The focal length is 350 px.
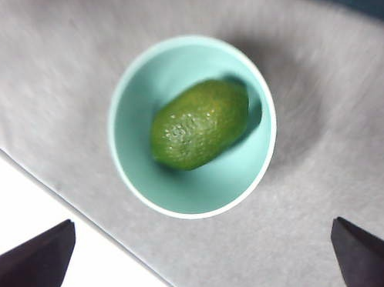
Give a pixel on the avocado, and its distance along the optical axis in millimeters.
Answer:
(200, 123), 238 millimeters

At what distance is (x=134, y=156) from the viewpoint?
0.886ft

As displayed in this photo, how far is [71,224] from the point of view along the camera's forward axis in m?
0.12

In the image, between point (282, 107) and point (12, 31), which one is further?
point (12, 31)

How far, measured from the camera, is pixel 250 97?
10.20 inches

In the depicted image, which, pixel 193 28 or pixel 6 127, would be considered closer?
pixel 193 28

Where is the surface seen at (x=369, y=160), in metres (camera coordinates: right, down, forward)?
(0.123, 0.012, 0.238)

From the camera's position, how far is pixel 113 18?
322 mm

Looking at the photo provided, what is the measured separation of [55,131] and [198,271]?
19.3 centimetres

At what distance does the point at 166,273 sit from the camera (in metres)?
0.30

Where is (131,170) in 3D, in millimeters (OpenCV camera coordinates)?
(-45, 20, 262)

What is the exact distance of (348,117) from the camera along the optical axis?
24.4 cm

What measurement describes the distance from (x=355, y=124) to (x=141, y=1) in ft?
0.68

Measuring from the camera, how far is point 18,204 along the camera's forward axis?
0.37 metres

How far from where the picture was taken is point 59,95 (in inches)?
13.66

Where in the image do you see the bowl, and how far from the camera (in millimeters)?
[116,115], 266 millimeters

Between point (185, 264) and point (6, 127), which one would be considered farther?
point (6, 127)

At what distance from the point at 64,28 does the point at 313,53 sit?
23.6 cm

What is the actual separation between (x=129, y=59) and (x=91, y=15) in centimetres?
6.1
